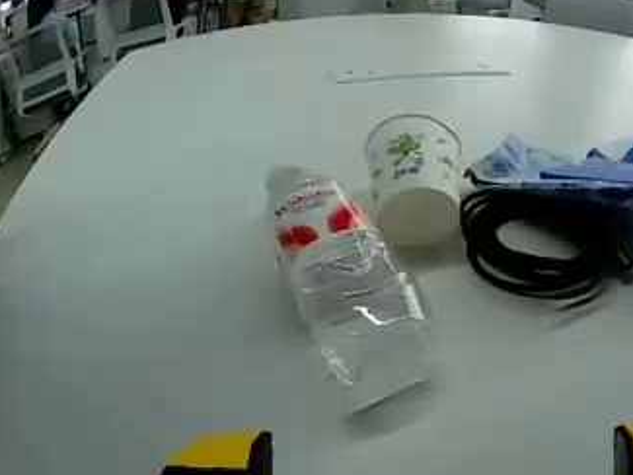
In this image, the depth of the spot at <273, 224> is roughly 9 inches.
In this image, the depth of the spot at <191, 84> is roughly 24 inches.
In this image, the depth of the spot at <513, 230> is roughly 11 inches.
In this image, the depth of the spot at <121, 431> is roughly 7 inches.
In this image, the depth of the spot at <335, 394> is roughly 8 inches.
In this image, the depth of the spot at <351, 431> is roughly 7 inches.
